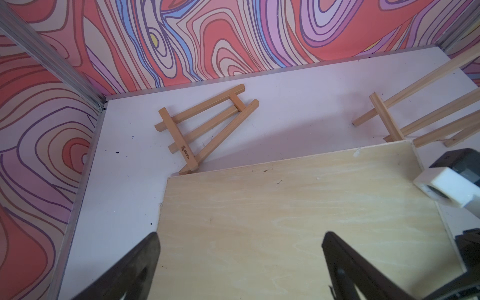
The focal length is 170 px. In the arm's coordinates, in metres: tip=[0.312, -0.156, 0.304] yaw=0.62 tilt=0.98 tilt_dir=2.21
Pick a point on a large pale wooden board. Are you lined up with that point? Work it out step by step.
Large pale wooden board: at (245, 222)
Spot straight below the gripper: (244, 245)
Offset right in the image ≈ 0.003 m
Offset up in the image ≈ 0.032 m
Image right, in the arm's axes = (cos(yaw), sin(yaw)) = (cos(0.62), sin(0.62)) = (0.814, 0.581)
Image up, in the arm's axes = (-sin(yaw), cos(yaw)) = (-0.581, 0.814)
Move = offset right * image right + offset up * image up = 0.003 * (0.814, 0.581) + 0.032 * (-0.581, 0.814) = (-0.016, 0.028) m
Goal = tip + move = (0.312, -0.156) + (-0.016, 0.028) = (0.296, -0.128) m
Distance to move = sqrt((-0.016)^2 + 0.028^2) = 0.032 m
Lined up (within 0.02 m)? 0.032 >= 0.02, so no
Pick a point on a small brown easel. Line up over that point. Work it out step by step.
Small brown easel: at (182, 140)
Spot straight below the gripper: (244, 245)
Offset right in the image ≈ -0.149 m
Offset up in the image ≈ 0.212 m
Image right, in the arm's axes = (cos(yaw), sin(yaw)) = (cos(0.62), sin(0.62)) = (0.814, 0.581)
Image up, in the arm's axes = (-sin(yaw), cos(yaw)) = (-0.581, 0.814)
Move = offset right * image right + offset up * image up = -0.149 * (0.814, 0.581) + 0.212 * (-0.581, 0.814) = (-0.244, 0.086) m
Goal = tip + move = (0.312, -0.156) + (-0.244, 0.086) = (0.068, -0.070) m
Distance to move = sqrt((-0.244)^2 + 0.086^2) = 0.259 m
Lined up before the move (within 0.02 m)? 0.259 >= 0.02, so no
